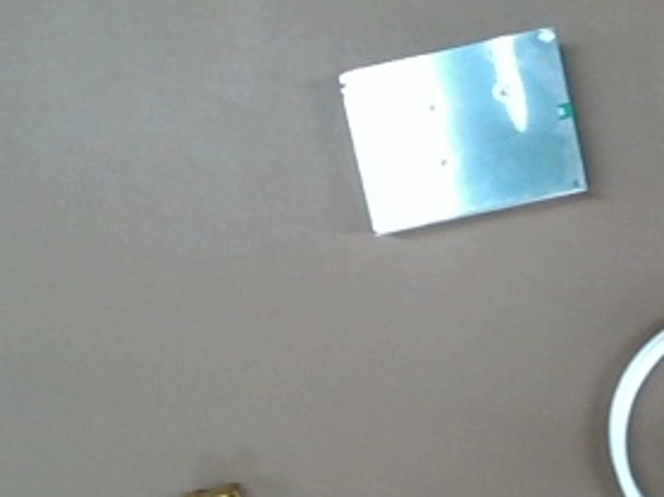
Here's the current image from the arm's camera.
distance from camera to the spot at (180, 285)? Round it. Approx. 63cm.
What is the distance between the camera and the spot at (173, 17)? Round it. Approx. 62cm.
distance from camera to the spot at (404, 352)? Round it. Approx. 60cm.
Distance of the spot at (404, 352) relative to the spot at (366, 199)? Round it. Approx. 10cm.
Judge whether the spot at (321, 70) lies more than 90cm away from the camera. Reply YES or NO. NO.
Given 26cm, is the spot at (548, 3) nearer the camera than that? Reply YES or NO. NO.
